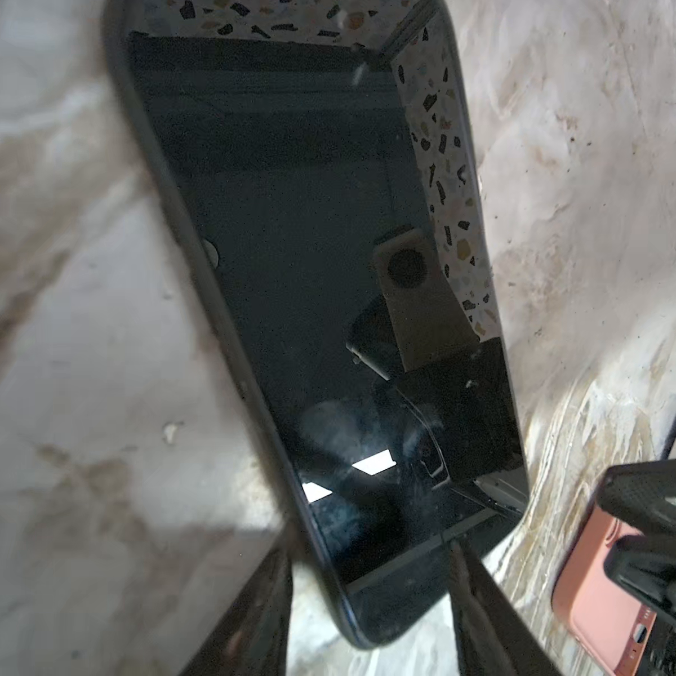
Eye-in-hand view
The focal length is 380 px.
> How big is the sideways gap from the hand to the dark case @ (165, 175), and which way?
left 0.04 meters
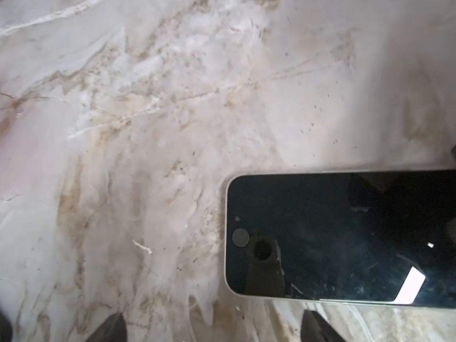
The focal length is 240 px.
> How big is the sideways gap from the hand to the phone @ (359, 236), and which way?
right 0.09 meters
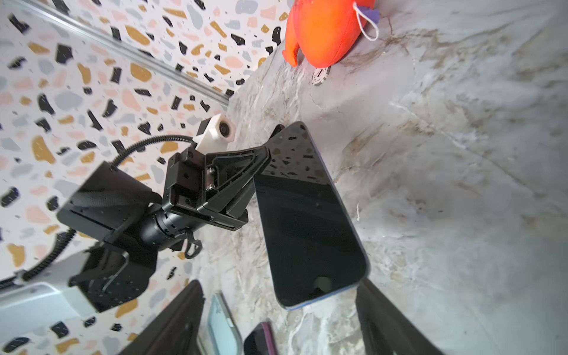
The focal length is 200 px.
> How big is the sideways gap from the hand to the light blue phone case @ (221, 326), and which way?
left 0.12 meters
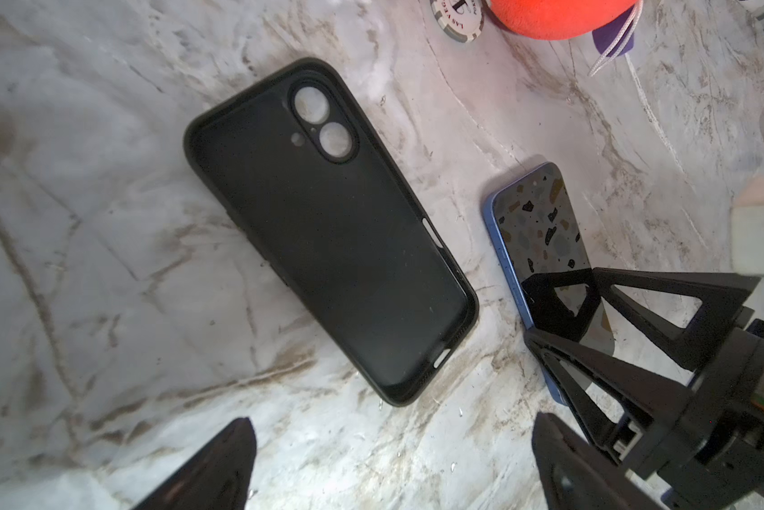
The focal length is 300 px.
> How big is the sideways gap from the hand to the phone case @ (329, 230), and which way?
left 0.03 meters
